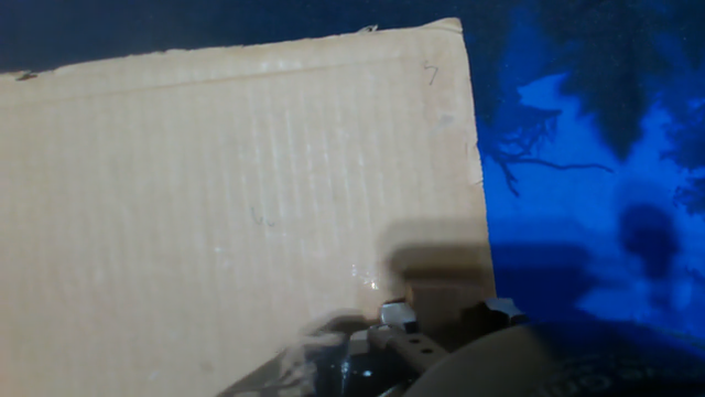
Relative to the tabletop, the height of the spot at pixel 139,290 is 0 millimetres.
